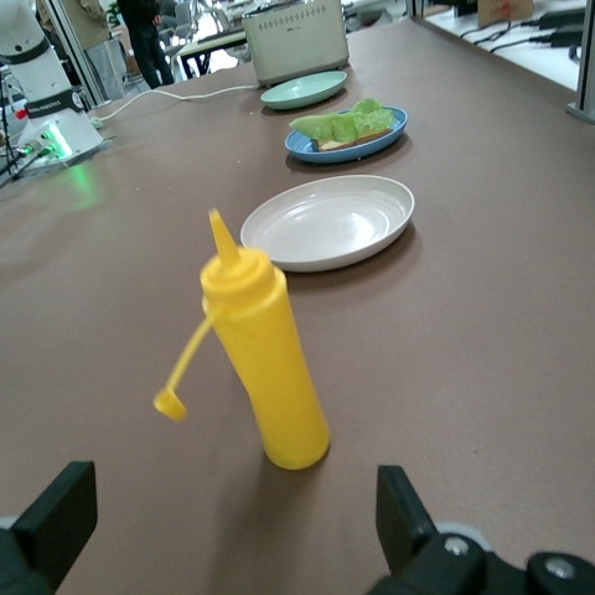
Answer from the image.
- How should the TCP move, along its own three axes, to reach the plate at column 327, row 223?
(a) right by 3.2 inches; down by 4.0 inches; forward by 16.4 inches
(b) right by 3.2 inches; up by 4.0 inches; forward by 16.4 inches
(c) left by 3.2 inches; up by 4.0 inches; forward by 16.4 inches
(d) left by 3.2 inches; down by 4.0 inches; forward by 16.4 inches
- (b)
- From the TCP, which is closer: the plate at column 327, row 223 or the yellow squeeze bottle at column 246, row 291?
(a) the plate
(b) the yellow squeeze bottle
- (b)
